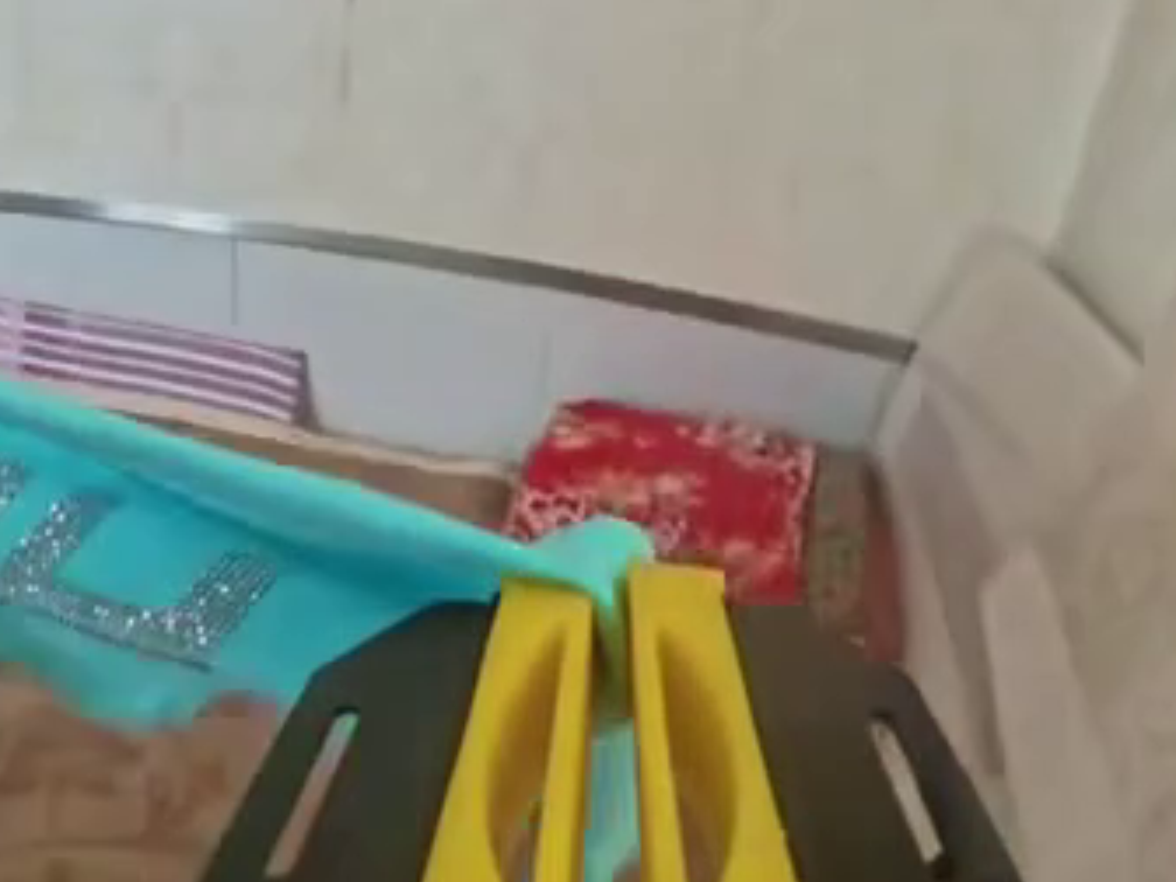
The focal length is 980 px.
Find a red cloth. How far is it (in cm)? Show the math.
Location: (729, 498)
Endpoints: (532, 454), (806, 526)
Size in pixels = √((806 − 532)² + (526 − 454)²) = 283 px
Actual size ≈ 38.5 cm
Distance = focal length × actual size ÷ size in pixels = 980 × 38.5 ÷ 283 = 133.3 cm
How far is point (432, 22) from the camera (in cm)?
127.6
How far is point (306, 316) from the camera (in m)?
1.55
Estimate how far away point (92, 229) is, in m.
1.52
